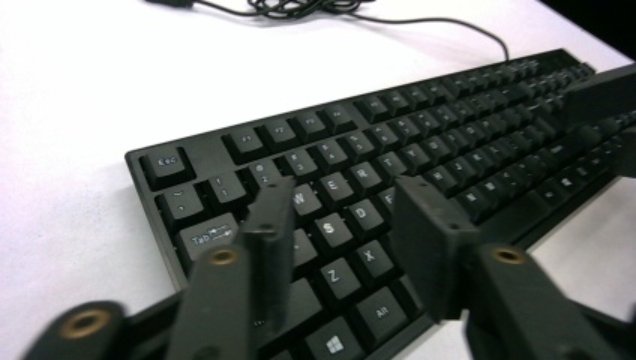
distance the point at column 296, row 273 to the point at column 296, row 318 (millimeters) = 18
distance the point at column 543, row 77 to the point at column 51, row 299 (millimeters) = 373
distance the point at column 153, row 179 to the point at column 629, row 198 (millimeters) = 330
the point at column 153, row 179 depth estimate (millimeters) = 138
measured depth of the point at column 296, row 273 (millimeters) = 133
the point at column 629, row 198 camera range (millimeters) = 250
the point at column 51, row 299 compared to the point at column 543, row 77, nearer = point at column 51, row 299
